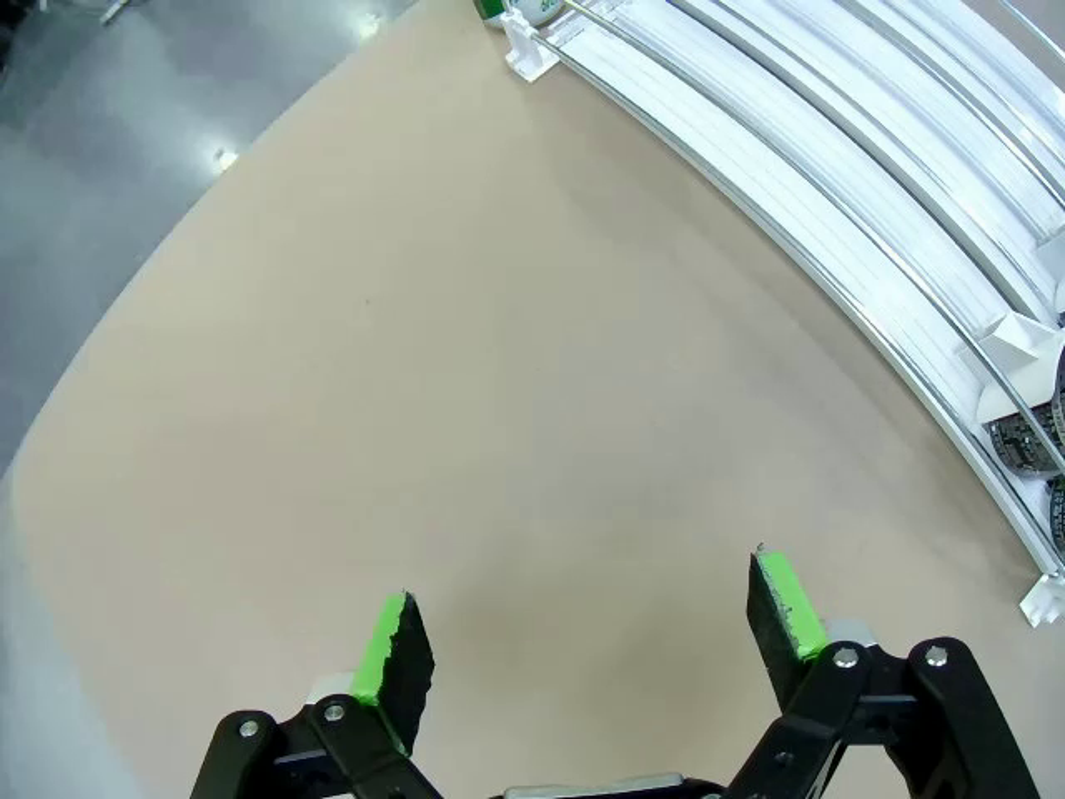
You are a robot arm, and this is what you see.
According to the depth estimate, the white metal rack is 23.1 cm from the camera.
